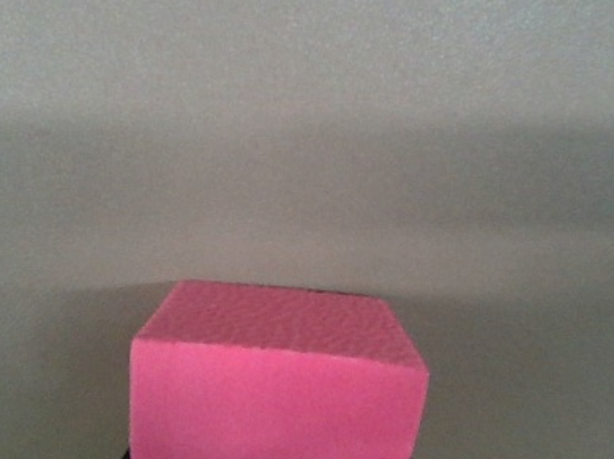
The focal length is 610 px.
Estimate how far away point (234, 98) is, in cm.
15.8
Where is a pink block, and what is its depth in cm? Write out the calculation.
Pixel: (278, 396)
Edge pixels: (131, 448), (410, 453)
Size in pixels = √((410 - 131)² + (453 - 448)²) = 279 px
Actual size ≈ 5.5 cm
Depth = focal length · actual size / size in pixels = 610 · 5.5 / 279 = 12.0 cm
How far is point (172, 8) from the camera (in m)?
0.150
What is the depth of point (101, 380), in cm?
17.6
